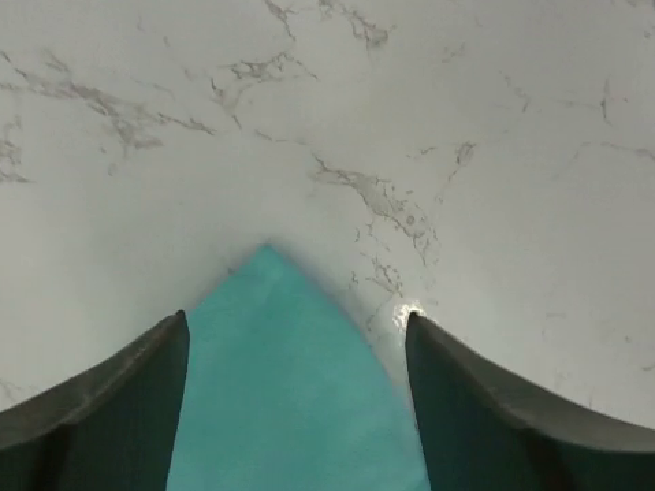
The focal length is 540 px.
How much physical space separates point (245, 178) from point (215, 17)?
0.084 metres

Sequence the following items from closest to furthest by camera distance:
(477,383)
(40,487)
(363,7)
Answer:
1. (40,487)
2. (477,383)
3. (363,7)

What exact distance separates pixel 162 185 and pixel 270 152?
0.195 ft

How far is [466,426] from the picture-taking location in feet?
0.315

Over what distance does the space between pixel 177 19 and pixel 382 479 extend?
0.263m

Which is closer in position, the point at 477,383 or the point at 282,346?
the point at 477,383

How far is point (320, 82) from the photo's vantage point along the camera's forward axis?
273mm

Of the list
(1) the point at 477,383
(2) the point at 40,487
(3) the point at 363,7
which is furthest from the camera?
(3) the point at 363,7

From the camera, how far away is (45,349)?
11.08 inches

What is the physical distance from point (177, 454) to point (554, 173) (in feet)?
0.807

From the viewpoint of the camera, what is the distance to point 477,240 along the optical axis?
27.5cm

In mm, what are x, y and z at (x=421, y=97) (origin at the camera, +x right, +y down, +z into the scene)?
(47, -74, 273)

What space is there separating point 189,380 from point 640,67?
0.915 ft

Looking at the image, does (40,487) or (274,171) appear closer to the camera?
(40,487)

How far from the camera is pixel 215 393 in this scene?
0.281 metres

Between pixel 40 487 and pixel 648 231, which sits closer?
pixel 40 487

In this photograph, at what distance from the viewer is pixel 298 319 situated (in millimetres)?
278

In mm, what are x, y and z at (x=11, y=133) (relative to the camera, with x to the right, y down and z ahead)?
(-169, -60, 277)

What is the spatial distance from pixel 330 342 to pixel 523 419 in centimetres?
20.3

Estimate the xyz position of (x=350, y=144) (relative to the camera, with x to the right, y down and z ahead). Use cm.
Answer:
(1.1, -5.1, 27.4)

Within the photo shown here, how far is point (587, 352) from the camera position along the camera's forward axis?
27.7 centimetres

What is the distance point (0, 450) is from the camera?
5.9 centimetres

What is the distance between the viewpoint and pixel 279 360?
0.915 feet
